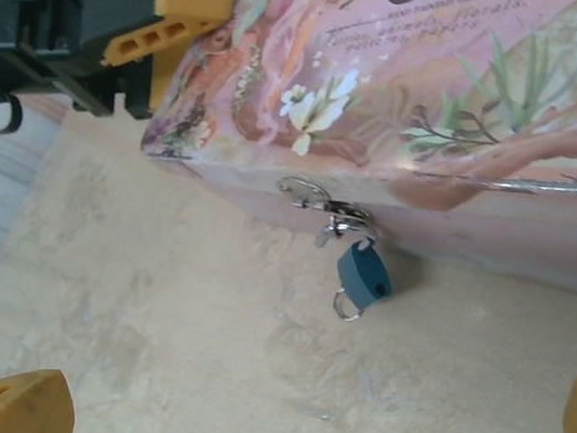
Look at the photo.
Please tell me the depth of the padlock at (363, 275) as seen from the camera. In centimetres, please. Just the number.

19.1

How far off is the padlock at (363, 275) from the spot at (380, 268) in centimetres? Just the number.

1.1

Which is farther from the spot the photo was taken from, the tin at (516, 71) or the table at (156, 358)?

table

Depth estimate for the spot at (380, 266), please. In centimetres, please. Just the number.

19.9

